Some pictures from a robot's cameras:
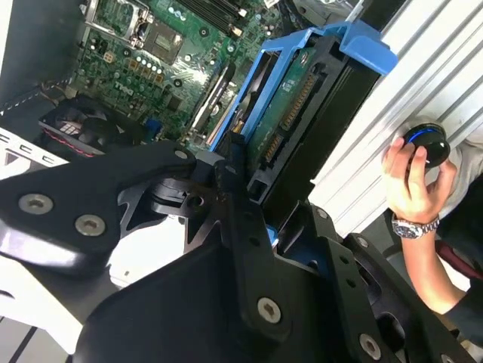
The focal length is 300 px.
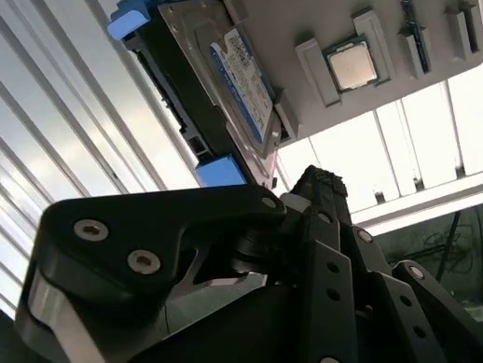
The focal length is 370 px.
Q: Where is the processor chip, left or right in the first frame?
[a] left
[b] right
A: [a]
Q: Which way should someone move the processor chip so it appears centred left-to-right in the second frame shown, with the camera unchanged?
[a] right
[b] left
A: [b]
